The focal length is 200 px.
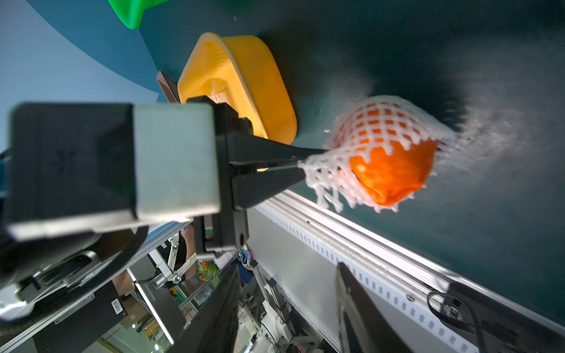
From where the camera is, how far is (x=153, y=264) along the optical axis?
89.5 cm

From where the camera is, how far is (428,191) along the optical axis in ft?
0.61

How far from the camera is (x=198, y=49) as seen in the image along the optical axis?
0.795ft

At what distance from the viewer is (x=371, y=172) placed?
12.9 centimetres

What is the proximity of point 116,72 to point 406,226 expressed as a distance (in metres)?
0.82

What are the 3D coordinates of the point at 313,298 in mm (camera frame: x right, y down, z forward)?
(85, 334, 536)

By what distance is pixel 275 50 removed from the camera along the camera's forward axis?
0.24 metres

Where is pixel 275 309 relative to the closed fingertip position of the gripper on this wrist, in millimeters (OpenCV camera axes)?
(-34, 564, 811)

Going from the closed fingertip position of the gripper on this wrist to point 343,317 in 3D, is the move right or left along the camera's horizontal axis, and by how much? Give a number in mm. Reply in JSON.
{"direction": "right", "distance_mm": 25}

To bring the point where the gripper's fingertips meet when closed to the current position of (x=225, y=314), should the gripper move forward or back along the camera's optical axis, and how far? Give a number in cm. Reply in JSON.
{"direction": "back", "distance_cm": 1.8}

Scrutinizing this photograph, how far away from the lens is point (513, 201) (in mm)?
146

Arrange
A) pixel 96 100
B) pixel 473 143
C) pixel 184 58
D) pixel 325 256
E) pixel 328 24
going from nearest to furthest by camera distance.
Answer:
pixel 473 143 < pixel 328 24 < pixel 325 256 < pixel 184 58 < pixel 96 100

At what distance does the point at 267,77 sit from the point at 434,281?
291mm

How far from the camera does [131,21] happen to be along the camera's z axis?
27.4 centimetres

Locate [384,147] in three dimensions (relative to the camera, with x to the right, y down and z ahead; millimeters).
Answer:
(64, -11, 125)

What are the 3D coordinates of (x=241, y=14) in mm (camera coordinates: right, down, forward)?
(-53, -182, 255)

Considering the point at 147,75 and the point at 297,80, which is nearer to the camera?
the point at 297,80

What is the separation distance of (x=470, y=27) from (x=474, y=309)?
23.3 centimetres

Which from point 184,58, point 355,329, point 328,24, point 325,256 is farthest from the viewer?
point 184,58

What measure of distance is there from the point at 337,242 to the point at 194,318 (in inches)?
11.59

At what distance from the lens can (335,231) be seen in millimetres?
330

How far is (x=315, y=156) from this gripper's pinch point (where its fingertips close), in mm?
79

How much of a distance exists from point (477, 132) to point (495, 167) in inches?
1.12

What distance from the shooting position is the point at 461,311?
0.20 metres

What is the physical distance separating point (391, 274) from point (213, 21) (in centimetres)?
43.3

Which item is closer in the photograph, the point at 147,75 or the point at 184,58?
the point at 184,58

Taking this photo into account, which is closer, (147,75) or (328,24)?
(328,24)
